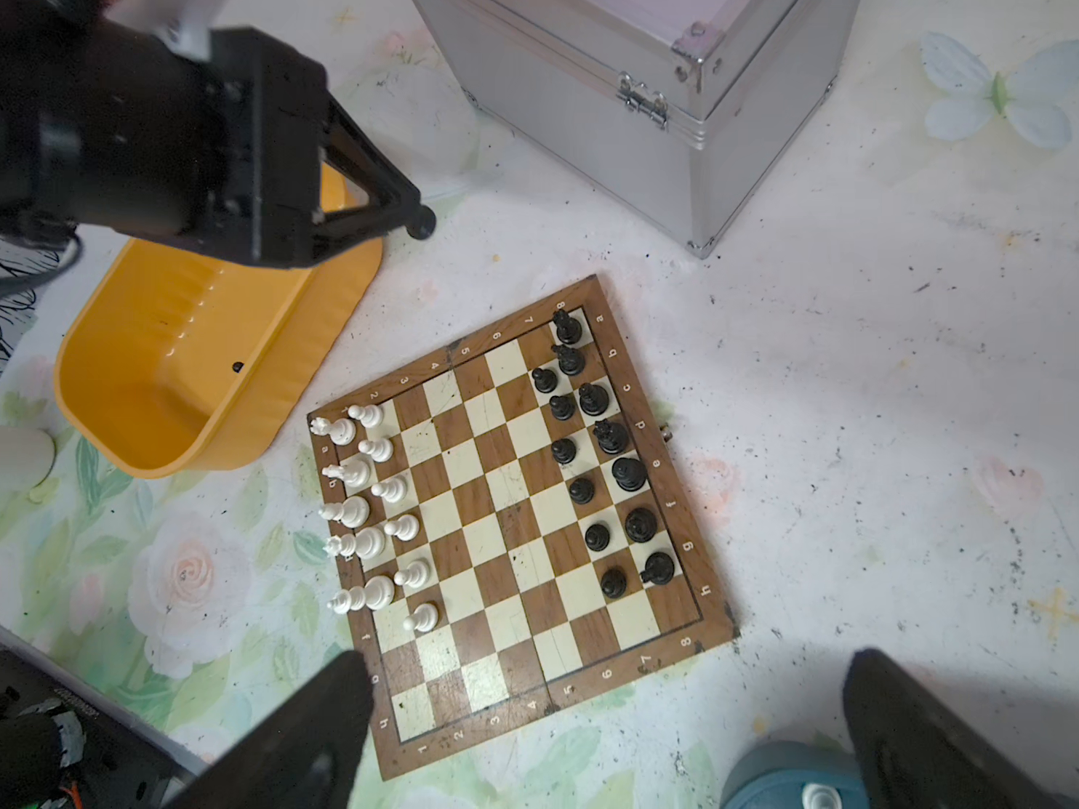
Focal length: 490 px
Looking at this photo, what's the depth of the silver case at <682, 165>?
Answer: 0.268 meters
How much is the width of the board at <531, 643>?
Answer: 0.237 meters
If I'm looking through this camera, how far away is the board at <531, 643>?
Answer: 0.304 meters
